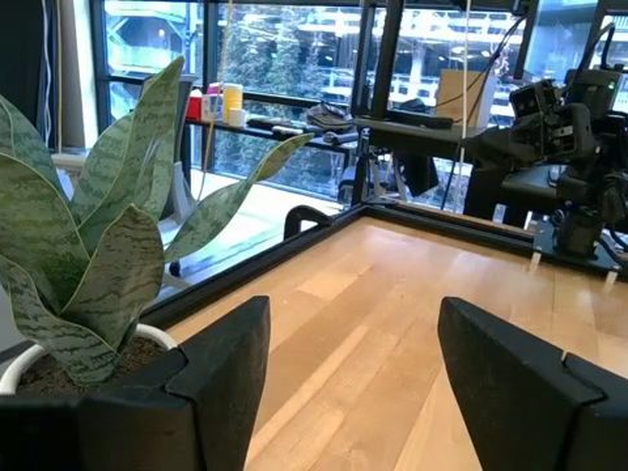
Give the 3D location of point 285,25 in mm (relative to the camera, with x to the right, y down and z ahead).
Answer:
(-230, -1720, 3479)

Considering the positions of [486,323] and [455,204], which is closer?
[486,323]

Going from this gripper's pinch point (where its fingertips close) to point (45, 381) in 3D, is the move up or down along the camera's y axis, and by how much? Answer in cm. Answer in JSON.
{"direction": "down", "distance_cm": 5.9}

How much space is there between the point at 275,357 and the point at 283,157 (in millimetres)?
217

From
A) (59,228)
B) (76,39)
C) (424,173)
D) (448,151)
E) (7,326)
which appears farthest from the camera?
(76,39)

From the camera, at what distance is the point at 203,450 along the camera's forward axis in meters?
0.061

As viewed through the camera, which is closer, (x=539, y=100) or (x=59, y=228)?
(x=59, y=228)

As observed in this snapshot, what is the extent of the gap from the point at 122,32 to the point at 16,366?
4250 mm

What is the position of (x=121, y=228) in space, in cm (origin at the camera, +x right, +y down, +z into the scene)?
(-7.5, -0.3, 16.4)

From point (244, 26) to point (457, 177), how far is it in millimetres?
3108

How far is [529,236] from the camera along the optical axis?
73.5 centimetres

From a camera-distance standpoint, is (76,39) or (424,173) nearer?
(424,173)

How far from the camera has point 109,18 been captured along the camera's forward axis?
370.7 cm

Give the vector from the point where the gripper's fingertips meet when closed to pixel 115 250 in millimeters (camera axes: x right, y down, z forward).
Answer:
(-91, -14, 63)

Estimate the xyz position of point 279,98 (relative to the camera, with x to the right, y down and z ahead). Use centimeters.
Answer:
(-28.8, -113.8, 354.2)

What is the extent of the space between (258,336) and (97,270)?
0.387ft

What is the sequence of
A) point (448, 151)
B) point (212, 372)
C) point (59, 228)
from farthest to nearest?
point (448, 151), point (59, 228), point (212, 372)

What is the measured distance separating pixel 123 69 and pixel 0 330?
9.587ft

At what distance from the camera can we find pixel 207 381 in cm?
6.3

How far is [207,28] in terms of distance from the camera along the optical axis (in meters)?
3.598

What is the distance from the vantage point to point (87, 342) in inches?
8.23

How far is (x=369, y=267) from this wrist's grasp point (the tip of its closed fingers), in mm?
481

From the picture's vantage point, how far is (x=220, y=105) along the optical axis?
7.181 ft

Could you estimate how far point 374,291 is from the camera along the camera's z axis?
52.2 centimetres

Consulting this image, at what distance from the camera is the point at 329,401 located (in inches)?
13.16

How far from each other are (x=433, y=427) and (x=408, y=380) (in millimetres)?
53

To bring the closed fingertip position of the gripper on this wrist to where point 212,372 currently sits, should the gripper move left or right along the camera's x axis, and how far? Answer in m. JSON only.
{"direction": "left", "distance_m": 0.026}
